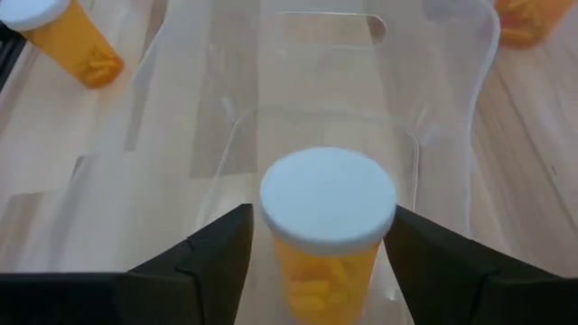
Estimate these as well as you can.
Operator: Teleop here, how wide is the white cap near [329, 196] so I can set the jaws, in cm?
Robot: 4.1cm
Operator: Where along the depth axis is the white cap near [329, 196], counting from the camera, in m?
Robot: 0.092m
